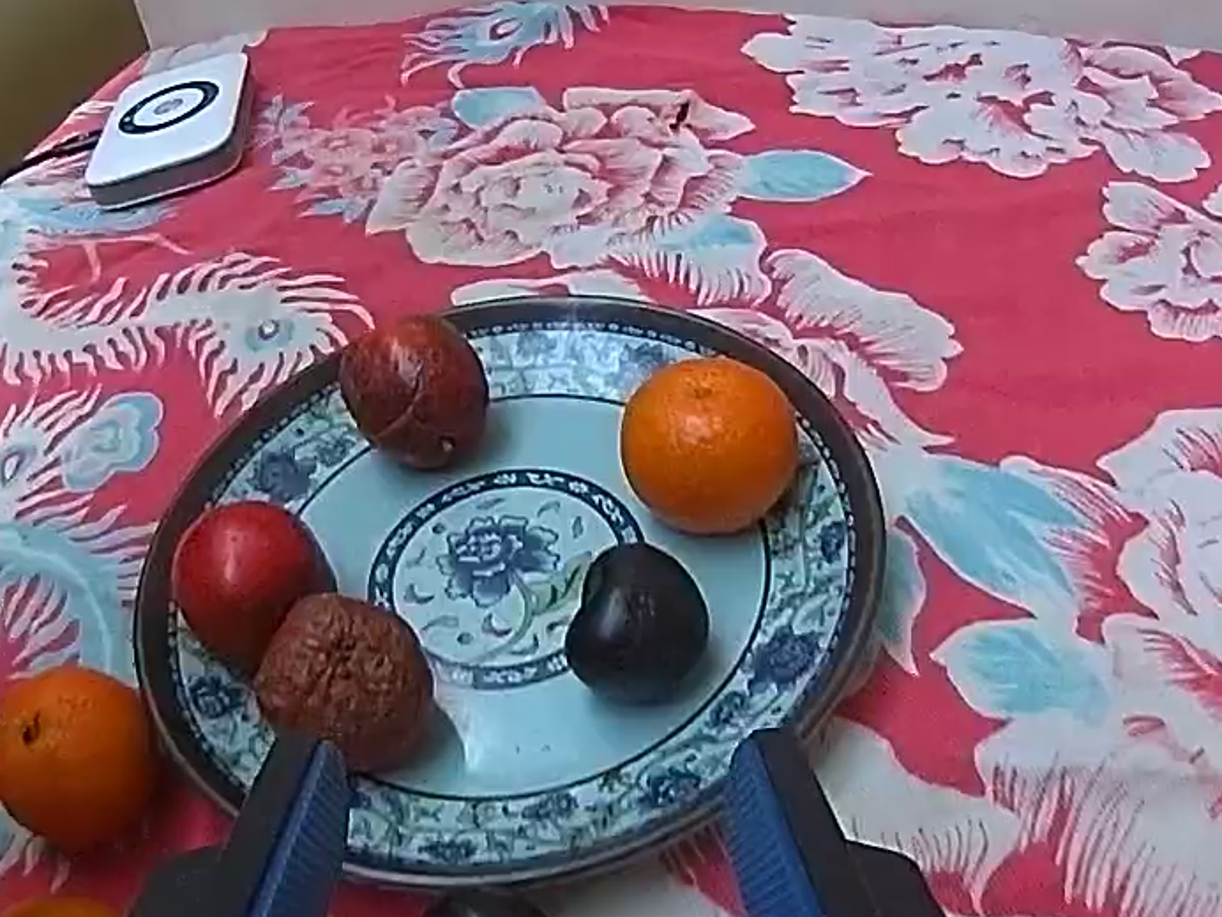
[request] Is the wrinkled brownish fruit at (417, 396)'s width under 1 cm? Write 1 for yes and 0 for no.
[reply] 0
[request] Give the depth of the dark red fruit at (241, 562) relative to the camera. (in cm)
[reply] 19.3 cm
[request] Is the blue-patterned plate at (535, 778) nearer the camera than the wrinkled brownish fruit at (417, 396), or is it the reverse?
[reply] the blue-patterned plate
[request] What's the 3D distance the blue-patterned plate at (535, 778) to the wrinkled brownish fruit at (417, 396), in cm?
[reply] 8.4 cm
